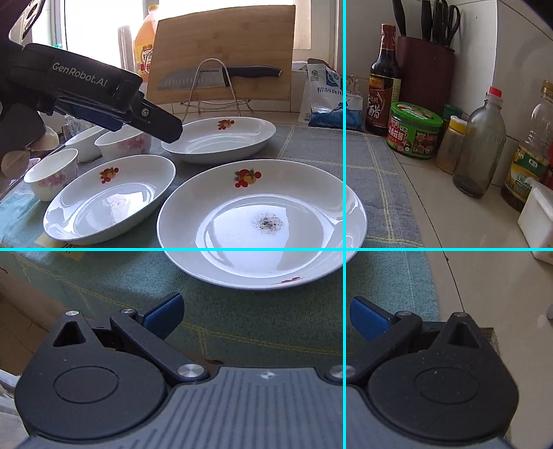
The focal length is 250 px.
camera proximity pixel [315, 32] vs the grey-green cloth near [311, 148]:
grey-green cloth near [311, 148]
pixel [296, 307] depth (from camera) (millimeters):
181
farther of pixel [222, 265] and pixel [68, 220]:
pixel [68, 220]
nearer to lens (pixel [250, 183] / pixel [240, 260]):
pixel [240, 260]
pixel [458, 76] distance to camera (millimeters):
336
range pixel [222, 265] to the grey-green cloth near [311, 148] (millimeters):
277
